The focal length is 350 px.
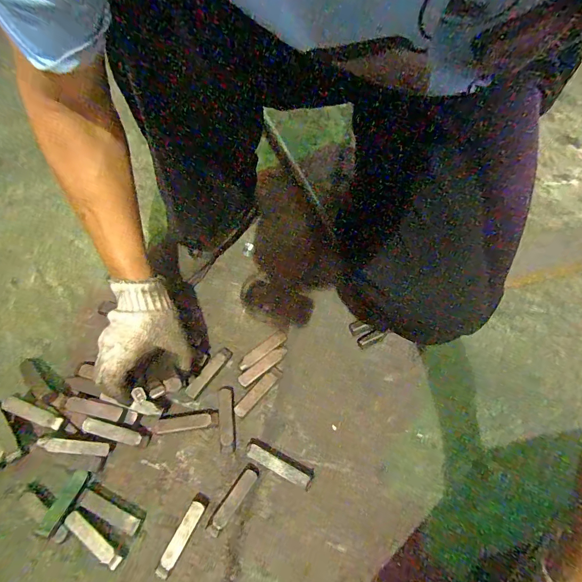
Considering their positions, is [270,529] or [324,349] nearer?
[270,529]

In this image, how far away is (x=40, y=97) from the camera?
31.2 centimetres

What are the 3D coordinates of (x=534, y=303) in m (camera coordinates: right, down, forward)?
(0.426, 0.024, 0.630)

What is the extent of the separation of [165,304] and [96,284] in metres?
0.232

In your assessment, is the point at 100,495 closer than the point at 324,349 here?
Yes

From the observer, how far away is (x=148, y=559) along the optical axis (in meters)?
0.395

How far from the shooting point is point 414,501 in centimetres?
45.1

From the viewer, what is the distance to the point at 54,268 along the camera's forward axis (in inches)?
22.36

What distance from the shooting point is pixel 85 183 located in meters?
0.365

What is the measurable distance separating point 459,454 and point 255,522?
0.970 ft

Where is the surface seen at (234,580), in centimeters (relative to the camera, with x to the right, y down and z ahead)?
(-6.9, 34.8, 39.5)

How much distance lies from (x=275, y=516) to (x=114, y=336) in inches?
12.05

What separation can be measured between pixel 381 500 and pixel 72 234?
0.649 metres

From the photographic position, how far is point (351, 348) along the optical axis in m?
0.546

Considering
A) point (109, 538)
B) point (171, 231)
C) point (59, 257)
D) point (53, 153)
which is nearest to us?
point (53, 153)

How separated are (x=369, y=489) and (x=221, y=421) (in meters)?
0.218

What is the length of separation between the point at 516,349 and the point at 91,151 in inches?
25.93

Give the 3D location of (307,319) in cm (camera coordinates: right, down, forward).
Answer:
(2.6, 4.9, 56.6)

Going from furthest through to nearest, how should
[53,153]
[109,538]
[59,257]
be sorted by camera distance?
1. [59,257]
2. [109,538]
3. [53,153]

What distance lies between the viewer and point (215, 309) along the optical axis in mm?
560

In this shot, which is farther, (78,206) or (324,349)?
(324,349)

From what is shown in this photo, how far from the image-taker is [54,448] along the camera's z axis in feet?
1.352

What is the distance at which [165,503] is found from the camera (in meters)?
0.424
